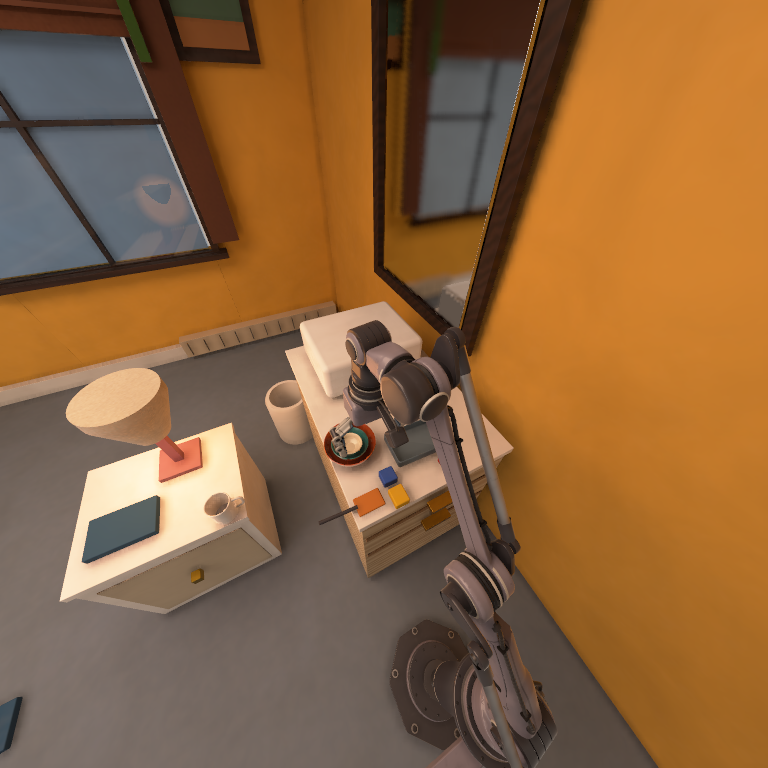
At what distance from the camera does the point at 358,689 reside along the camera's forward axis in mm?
1194

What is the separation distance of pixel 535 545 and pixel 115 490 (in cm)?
183.5

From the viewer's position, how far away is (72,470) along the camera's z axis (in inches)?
72.58

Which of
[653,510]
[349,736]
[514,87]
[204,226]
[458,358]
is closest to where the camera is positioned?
[458,358]

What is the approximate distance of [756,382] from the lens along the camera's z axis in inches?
21.16

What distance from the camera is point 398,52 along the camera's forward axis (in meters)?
1.031

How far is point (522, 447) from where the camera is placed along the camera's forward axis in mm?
1172

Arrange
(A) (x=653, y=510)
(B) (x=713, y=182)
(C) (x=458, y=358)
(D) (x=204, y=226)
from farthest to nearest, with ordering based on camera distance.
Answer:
(D) (x=204, y=226) → (A) (x=653, y=510) → (B) (x=713, y=182) → (C) (x=458, y=358)

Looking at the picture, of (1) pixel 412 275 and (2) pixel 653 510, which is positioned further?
(1) pixel 412 275

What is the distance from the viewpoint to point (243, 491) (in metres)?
1.166

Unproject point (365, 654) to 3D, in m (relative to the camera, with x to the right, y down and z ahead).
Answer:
(-0.083, 1.216, 1.268)

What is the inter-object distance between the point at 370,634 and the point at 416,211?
6.350 ft

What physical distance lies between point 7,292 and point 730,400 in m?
3.337

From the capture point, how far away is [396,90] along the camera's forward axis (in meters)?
1.104

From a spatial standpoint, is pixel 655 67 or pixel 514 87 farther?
pixel 514 87

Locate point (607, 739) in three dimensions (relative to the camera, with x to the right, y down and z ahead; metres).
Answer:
(0.881, 1.402, 1.112)

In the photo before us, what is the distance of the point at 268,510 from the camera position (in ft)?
5.186

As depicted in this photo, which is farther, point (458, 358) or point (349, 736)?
point (349, 736)

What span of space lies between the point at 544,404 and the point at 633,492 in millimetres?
340

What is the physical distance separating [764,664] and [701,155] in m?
1.137

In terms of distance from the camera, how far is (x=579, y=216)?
2.342 feet

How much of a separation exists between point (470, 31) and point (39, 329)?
120.67 inches

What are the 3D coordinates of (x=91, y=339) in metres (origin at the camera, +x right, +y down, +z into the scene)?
(-2.309, -0.351, 2.226)
